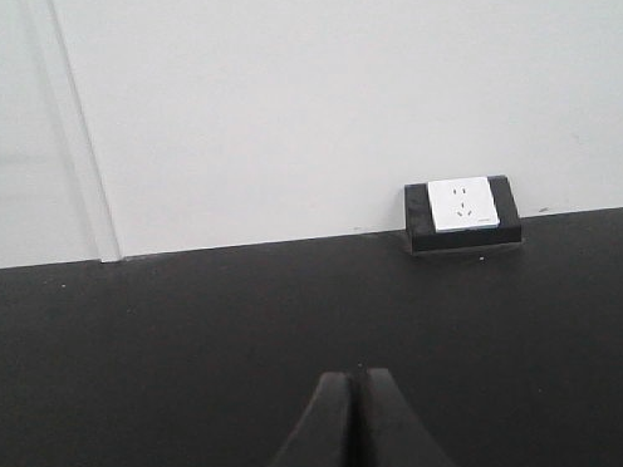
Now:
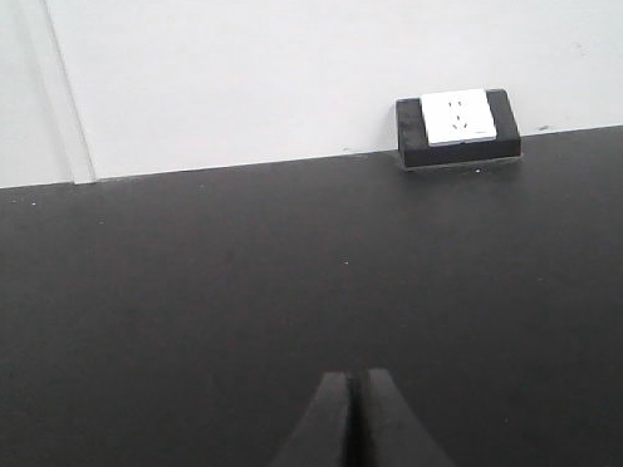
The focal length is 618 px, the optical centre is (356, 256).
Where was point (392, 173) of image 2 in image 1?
[401, 257]
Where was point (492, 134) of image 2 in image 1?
[495, 222]
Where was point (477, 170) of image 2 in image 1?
[481, 257]
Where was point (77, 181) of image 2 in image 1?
[103, 259]
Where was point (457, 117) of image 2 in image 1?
[462, 204]
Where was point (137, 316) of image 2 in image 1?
[166, 420]
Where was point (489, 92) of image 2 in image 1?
[491, 179]
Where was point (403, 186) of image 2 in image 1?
[411, 274]
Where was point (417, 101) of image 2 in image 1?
[424, 187]
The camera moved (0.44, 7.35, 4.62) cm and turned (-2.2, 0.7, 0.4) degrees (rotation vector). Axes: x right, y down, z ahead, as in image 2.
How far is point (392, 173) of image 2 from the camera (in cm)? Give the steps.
Same point in image 1: (401, 257)
Lens distortion: small
Without the rotation = (401, 257) rotated by (2.2, -0.7, -0.4) degrees = (393, 233)
Shift in y = 233 - 173 = 60 px
Pixels from centre = 233 - 256 = -23 px
Depth = (focal length · move down - pixels from centre · move ahead) / shift = (618 · 7.35 - (-23) · 4.62) / 60 = (4542.3 - (-106.26)) / 60 = 4648.56 / 60 = 77.5 cm
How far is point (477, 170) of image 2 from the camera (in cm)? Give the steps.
Same point in image 1: (481, 257)
Lens distortion: small
Without the rotation = (481, 257) rotated by (2.2, -0.7, -0.4) degrees = (473, 232)
Shift in y = 232 - 170 = 62 px
Pixels from centre = 232 - 256 = -24 px
Depth = (focal length · move down - pixels from centre · move ahead) / shift = (618 · 7.35 - (-24) · 4.62) / 62 = (4542.3 - (-110.88)) / 62 = 4653.18 / 62 = 75.1 cm
